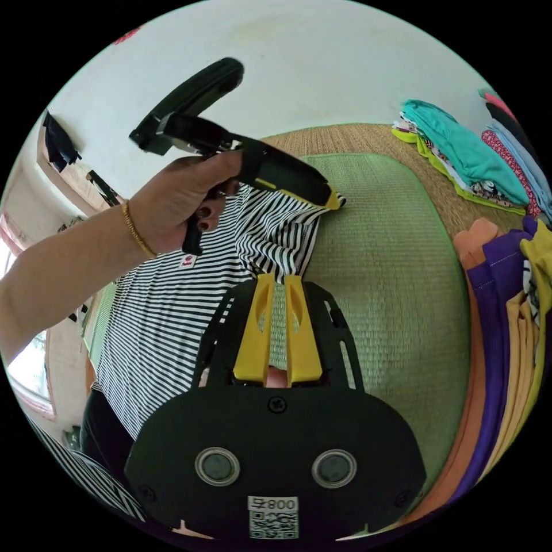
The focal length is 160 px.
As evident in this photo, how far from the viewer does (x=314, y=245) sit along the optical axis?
22.1cm

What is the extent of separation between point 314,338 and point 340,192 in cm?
27.0

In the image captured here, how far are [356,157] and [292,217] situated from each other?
0.248 meters

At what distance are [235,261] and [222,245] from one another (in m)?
0.058

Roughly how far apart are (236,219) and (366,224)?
0.242m

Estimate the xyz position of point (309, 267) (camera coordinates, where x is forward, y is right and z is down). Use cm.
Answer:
(21.1, 4.2, -1.4)

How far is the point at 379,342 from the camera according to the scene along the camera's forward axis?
0.144 metres

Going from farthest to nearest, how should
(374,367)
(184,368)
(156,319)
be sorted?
(156,319)
(184,368)
(374,367)

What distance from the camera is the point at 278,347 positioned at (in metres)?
0.183

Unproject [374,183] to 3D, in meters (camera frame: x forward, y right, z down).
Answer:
(0.235, 0.179, -0.176)

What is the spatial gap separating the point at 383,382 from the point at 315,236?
0.672ft

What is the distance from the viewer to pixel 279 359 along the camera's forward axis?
0.580 ft

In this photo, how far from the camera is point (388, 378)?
0.411 ft

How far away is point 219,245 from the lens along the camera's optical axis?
11.86 inches

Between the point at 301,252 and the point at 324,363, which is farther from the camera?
the point at 301,252

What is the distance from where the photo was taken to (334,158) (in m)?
0.301

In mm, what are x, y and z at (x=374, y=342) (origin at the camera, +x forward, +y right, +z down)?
(147, 104, 68)

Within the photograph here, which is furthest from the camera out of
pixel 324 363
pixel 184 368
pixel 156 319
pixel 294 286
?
pixel 156 319

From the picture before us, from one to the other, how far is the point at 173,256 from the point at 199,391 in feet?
1.313

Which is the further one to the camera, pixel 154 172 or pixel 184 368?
pixel 154 172

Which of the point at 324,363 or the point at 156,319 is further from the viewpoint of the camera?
the point at 156,319

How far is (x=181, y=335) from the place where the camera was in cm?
24.2

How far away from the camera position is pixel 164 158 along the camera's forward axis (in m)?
0.561
